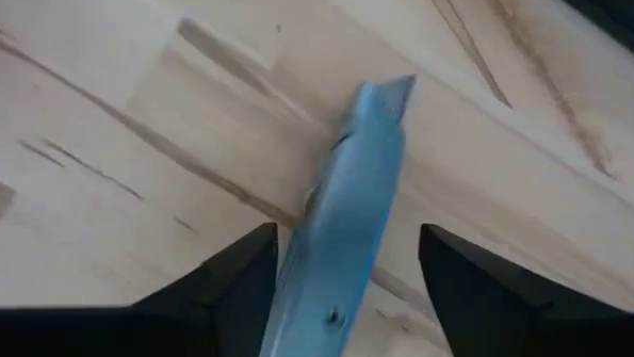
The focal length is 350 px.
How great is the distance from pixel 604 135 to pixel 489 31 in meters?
0.074

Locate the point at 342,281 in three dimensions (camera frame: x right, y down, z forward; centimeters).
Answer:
(0.9, 3.6, 11.9)

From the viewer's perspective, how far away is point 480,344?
73 mm

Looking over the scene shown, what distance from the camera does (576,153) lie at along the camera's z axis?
0.517ft

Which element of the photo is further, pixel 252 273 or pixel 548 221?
pixel 548 221

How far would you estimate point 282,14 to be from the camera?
0.141 meters

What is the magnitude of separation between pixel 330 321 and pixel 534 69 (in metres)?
0.142

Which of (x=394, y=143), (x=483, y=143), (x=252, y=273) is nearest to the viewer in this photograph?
(x=252, y=273)

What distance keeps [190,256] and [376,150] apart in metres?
0.084

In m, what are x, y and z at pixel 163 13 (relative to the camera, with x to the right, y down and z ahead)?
(-0.061, -0.065, 0.136)

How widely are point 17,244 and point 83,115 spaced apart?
0.178ft

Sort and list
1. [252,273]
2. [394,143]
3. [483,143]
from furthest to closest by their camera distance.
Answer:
[483,143] → [394,143] → [252,273]

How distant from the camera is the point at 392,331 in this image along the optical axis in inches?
5.74

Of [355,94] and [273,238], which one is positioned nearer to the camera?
[273,238]

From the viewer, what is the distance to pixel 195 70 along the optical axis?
0.450 ft

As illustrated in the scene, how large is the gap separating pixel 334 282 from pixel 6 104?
13.8cm

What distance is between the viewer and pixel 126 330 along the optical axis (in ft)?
0.111

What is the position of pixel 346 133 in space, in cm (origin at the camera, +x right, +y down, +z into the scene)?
(1.1, -1.6, 12.3)

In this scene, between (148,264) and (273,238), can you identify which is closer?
(273,238)

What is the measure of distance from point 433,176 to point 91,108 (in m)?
0.141

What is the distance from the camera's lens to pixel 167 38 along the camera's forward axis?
0.446ft

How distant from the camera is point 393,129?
0.415ft

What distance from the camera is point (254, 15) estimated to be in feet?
0.460
